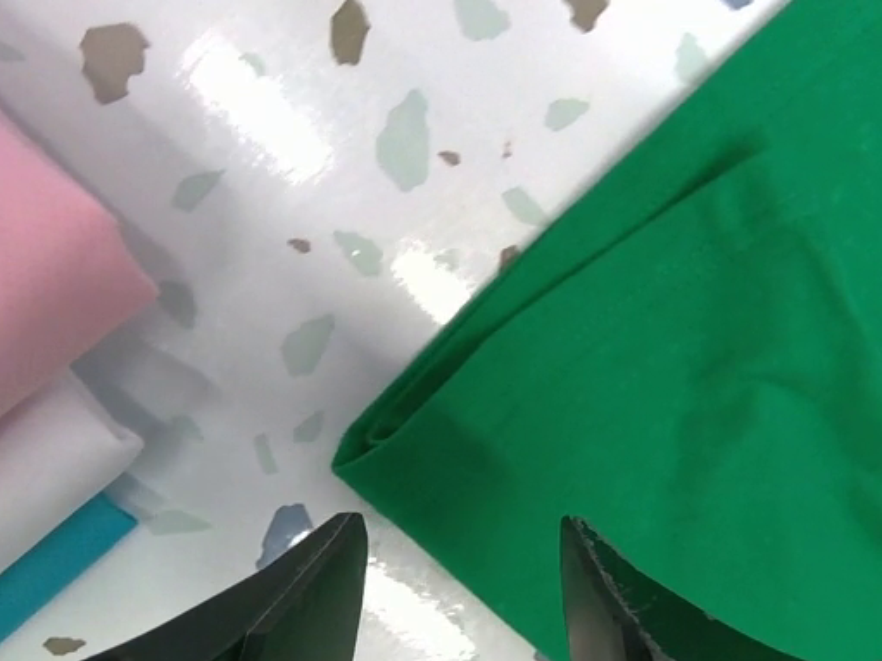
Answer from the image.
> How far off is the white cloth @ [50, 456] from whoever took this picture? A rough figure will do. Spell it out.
Twelve centimetres
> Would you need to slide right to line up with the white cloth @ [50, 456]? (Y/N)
N
